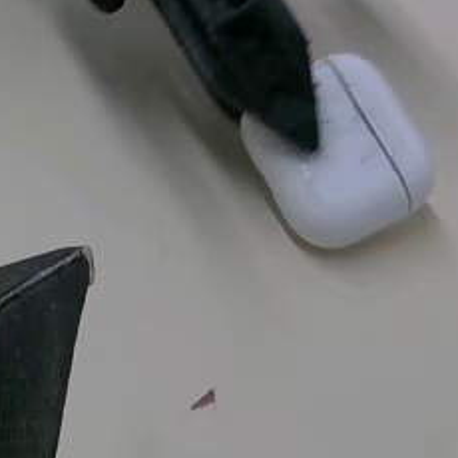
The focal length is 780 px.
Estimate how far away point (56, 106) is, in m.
0.230
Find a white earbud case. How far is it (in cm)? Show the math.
Pixel: (347, 178)
Edge pixels: (269, 191), (407, 114)
Size in pixels = √((407 - 269)² + (191 - 114)²) = 158 px
True size ≈ 4.7 cm
Distance = focal length × true size / size in pixels = 780 × 4.7 / 158 = 23.2 cm
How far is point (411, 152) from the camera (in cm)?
22.3
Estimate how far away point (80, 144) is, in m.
0.222
